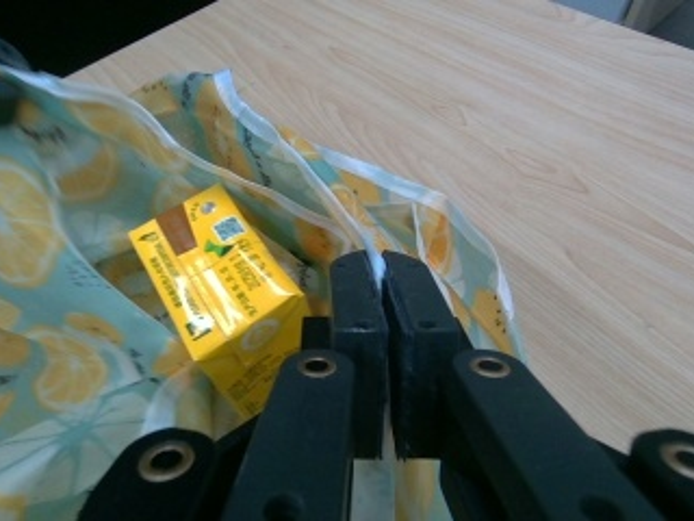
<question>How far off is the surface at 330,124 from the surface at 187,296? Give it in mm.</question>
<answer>242 mm</answer>
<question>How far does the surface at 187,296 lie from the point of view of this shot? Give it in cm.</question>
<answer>15.2 cm</answer>
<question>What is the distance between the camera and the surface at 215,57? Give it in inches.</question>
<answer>16.9 in</answer>
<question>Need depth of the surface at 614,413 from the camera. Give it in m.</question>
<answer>0.226 m</answer>
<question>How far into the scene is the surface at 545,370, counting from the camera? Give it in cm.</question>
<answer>24.0 cm</answer>
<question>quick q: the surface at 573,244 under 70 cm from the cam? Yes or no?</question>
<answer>Yes</answer>
